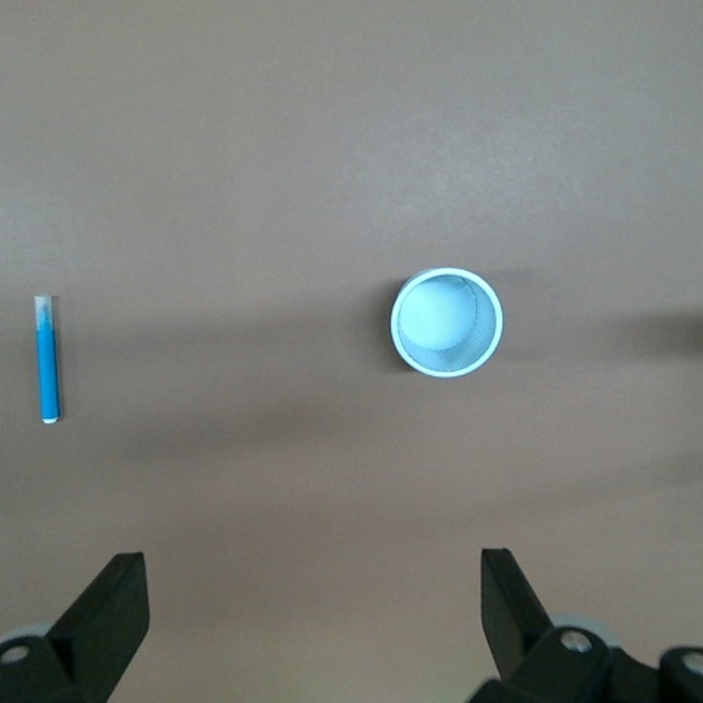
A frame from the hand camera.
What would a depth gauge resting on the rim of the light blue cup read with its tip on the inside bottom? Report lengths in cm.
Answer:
~9.1 centimetres
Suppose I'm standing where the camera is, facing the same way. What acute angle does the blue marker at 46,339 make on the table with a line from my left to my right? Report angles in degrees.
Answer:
~89 deg
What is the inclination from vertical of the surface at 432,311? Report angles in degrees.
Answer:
~89 deg
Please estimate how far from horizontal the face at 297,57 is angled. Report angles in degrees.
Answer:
~0 deg
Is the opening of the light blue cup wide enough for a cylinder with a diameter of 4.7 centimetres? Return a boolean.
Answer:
True
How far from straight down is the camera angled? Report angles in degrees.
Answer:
~11 deg
